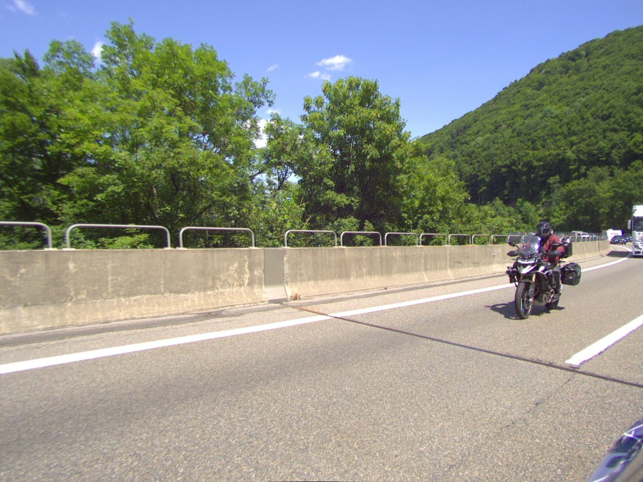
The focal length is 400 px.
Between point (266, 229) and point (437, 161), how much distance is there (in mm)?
17310

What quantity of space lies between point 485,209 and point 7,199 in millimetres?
30727

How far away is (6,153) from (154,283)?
1251cm

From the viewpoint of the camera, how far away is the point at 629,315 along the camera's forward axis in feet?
25.1

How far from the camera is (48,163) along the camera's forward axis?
56.6 ft

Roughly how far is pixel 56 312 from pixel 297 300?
4.52 metres

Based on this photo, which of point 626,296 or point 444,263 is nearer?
point 626,296

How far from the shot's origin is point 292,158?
16407 millimetres

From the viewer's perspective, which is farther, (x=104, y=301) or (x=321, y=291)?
(x=321, y=291)

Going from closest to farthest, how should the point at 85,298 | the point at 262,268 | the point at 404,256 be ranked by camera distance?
the point at 85,298 → the point at 262,268 → the point at 404,256

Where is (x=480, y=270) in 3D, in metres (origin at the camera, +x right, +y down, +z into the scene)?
(6.18, 1.09, 15.58)

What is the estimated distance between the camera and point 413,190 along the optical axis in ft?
78.2

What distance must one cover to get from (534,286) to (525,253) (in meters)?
0.61

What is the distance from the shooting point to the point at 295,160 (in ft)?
61.3

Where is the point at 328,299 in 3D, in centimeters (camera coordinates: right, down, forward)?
(15, 130, 916)

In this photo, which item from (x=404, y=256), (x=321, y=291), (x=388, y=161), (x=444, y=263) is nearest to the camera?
(x=321, y=291)

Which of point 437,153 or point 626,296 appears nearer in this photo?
point 626,296

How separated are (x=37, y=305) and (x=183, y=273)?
2.30m

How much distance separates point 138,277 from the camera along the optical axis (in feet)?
23.0

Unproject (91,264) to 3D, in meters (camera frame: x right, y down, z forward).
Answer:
(-3.81, 0.38, 6.55)

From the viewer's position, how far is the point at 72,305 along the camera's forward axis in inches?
249

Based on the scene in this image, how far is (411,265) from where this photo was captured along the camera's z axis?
41.2ft

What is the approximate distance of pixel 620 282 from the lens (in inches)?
519
